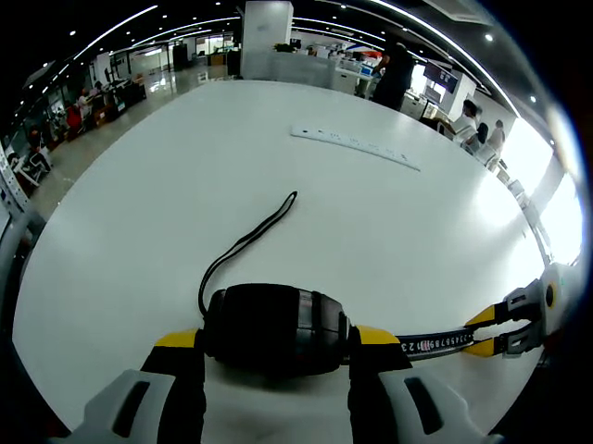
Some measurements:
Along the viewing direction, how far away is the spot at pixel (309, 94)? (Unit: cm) 52.3
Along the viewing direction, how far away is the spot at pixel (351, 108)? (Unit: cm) 47.8
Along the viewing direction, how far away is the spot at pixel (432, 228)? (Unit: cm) 23.2
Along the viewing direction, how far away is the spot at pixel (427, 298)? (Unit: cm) 17.2
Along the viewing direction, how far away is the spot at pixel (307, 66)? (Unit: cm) 66.2
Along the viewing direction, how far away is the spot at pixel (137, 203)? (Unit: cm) 22.3
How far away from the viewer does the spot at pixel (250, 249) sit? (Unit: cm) 19.6
